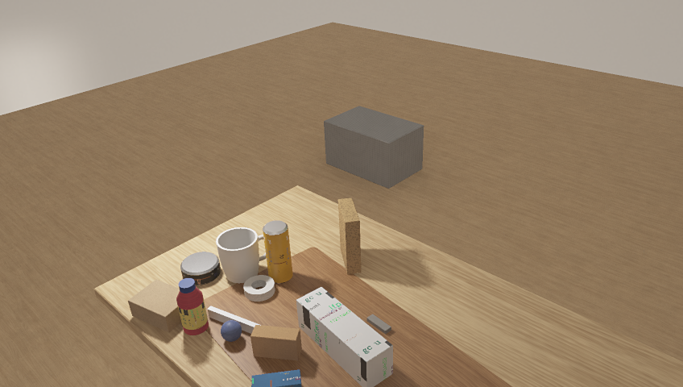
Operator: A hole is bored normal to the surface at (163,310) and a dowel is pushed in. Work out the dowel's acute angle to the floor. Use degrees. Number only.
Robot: 89
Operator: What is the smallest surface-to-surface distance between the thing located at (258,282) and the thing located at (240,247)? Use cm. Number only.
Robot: 1.0
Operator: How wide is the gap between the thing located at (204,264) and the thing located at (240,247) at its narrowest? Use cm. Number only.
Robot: 0.8
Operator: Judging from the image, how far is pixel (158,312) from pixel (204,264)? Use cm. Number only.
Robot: 17.1
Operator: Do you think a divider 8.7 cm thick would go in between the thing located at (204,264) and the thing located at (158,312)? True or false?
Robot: false
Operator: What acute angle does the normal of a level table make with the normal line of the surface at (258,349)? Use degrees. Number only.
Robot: 90
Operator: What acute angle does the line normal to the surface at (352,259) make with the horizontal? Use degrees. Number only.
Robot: 0
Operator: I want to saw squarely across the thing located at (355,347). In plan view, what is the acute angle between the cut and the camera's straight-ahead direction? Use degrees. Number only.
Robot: 52
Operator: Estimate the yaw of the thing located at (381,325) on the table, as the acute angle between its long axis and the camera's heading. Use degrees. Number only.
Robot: 40
